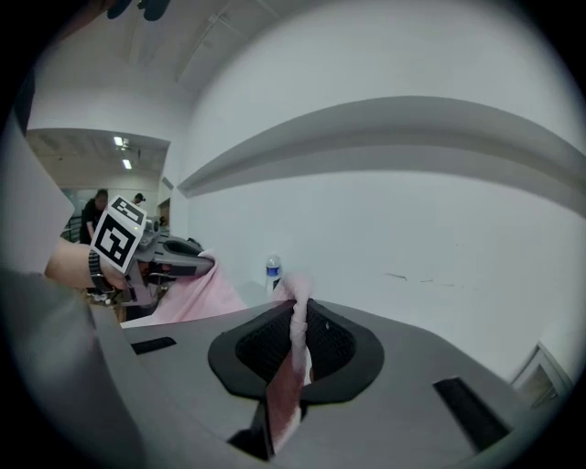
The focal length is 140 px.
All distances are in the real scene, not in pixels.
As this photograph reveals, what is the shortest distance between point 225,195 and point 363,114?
942 mm

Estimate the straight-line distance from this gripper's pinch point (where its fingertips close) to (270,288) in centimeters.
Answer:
57.2

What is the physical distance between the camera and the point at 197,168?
0.927m

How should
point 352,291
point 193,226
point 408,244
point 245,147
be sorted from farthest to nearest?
point 193,226 > point 245,147 > point 352,291 > point 408,244

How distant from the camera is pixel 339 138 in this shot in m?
0.459

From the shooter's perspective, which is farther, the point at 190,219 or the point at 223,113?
the point at 190,219

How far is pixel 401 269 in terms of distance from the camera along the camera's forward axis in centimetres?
37.7

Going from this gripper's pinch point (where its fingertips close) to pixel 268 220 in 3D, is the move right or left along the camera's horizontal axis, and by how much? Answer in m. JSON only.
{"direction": "left", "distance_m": 0.136}

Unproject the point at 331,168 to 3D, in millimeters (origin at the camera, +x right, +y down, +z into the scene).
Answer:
(131, -248, 488)

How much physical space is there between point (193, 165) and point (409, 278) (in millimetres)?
1633

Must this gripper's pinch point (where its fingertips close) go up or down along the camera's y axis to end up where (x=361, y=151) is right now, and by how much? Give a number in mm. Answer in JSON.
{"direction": "up", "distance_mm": 342}

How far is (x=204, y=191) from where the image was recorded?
116.2cm

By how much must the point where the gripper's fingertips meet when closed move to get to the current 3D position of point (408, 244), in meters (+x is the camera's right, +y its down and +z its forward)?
(0.354, -0.020, 0.256)

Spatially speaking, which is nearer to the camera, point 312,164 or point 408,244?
point 408,244

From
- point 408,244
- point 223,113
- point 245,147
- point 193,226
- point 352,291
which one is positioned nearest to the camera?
point 408,244

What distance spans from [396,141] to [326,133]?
0.819ft

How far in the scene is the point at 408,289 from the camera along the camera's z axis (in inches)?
14.22

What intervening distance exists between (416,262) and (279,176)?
0.646 m

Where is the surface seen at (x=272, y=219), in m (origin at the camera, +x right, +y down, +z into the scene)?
(-0.122, -0.068, 0.667)

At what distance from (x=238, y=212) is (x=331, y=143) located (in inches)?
25.89

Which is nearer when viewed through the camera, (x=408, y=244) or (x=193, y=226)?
(x=408, y=244)

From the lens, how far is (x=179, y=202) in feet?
4.981

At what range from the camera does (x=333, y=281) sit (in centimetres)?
51.0

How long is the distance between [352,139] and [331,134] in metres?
0.083

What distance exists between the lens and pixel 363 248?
0.445 meters

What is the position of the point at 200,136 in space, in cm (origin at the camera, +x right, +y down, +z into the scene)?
(-89.1, -88.4, 96.1)

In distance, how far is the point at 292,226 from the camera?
60.4cm
